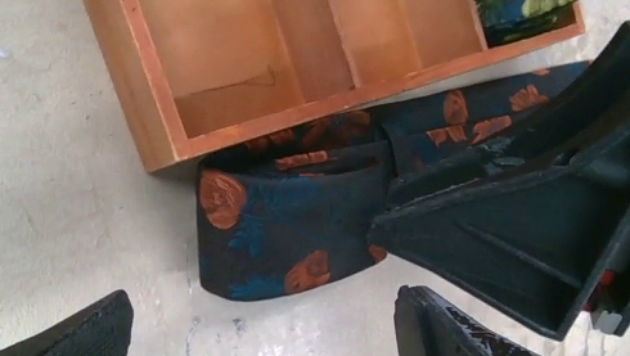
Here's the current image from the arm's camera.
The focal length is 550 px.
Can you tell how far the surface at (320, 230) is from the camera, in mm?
237 mm.

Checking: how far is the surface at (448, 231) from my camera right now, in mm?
211 mm.

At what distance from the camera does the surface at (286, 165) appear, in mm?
262 mm.

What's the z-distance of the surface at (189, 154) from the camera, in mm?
204 mm.

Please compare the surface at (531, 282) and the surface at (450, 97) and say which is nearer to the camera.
The surface at (531, 282).

